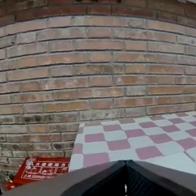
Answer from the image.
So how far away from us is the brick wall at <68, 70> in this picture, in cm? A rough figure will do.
Roughly 59 centimetres.
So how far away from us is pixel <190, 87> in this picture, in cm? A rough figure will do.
Roughly 61 centimetres.
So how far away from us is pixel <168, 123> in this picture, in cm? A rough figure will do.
Roughly 55 centimetres.
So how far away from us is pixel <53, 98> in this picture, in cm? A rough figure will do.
Roughly 62 centimetres.
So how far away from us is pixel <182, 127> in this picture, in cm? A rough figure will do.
Roughly 49 centimetres.
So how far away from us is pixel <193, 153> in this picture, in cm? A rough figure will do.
Roughly 32 centimetres.
